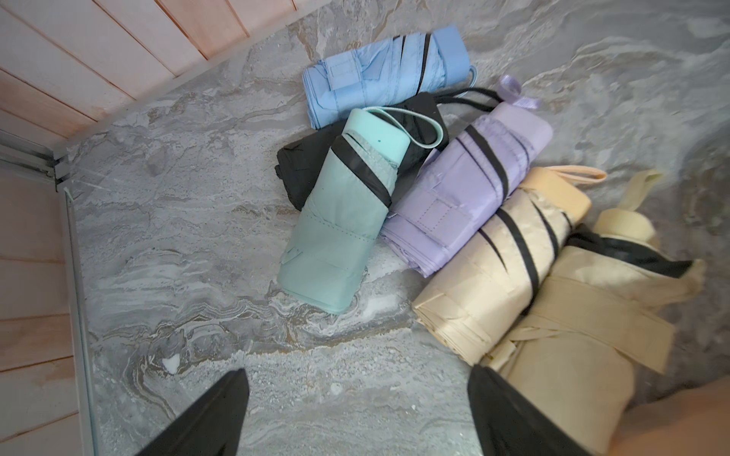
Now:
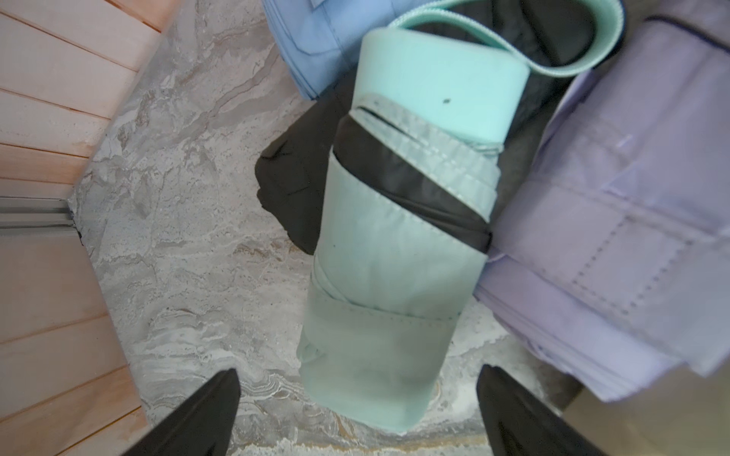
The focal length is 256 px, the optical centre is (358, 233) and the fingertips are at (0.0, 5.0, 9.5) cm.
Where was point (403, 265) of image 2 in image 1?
[352, 203]
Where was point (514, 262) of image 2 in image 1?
[399, 216]
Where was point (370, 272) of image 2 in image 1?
[337, 205]
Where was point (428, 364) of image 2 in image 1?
[355, 262]
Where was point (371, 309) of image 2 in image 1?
[333, 225]
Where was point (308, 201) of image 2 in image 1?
[306, 177]
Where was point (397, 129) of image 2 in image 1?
[359, 145]
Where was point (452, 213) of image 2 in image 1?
[376, 185]
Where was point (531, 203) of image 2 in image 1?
[409, 194]
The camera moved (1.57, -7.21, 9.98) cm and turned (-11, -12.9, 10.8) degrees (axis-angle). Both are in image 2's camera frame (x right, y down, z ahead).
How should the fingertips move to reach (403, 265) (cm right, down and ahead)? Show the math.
In image 1: (352, 203)
Lens distortion: small
Without the rotation = (352, 203) rotated by (11, 12.9, -10.8) degrees = (400, 147)
Disparity in y = 147 - 265 = -118 px
Pixels from centre = 147 - 233 = -86 px
Depth = (focal length · move down - pixels from centre · move ahead) / disparity = (256 · (-7.21) - (-86) · 9.98) / (-118) = (-1845.76 - (-858.28)) / (-118) = -987.48 / (-118) = 8.4 cm
Right of the camera = (x - centre x) · depth / focal length = (403 - 358) · 8.4 / 256 = 1.5 cm
Down from the camera = (y - centre y) · depth / focal length = (265 - 233) · 8.4 / 256 = 1.1 cm
Offset = (right, down, depth) - fingertips = (1.5, 1.1, 8.4) - (0.0, 5.0, 9.5) = (1.5, -3.9, -1.1) cm
Would the fingertips close on that exact spot? no
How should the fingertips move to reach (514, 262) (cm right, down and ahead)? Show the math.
In image 1: (399, 216)
Lens distortion: small
Without the rotation = (399, 216) rotated by (11, 12.9, -10.8) degrees = (455, 149)
Disparity in y = 149 - 262 = -113 px
Pixels from centre = 149 - 233 = -84 px
Depth = (focal length · move down - pixels from centre · move ahead) / disparity = (256 · (-7.21) - (-84) · 9.98) / (-113) = (-1845.76 - (-838.32)) / (-113) = -1007.44 / (-113) = 8.9 cm
Right of the camera = (x - centre x) · depth / focal length = (514 - 358) · 8.9 / 256 = 5.4 cm
Down from the camera = (y - centre y) · depth / focal length = (262 - 233) · 8.9 / 256 = 1.0 cm
Offset = (right, down, depth) - fingertips = (5.4, 1.0, 8.9) - (0.0, 5.0, 9.5) = (5.4, -4.0, -0.6) cm
Would the fingertips close on that exact spot? no
